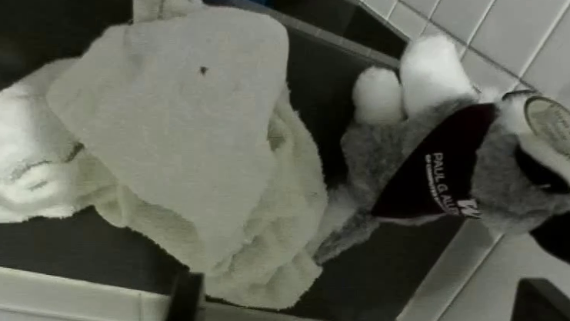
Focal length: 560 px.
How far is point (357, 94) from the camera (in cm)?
34.5
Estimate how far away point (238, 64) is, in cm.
26.8
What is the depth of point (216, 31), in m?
0.27
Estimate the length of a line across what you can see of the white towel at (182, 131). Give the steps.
Actual size ≈ 17.6 cm
Endpoints: (15, 84), (321, 170)
Size in pixels = √((321 - 15)² + (170 - 84)²) = 318 px
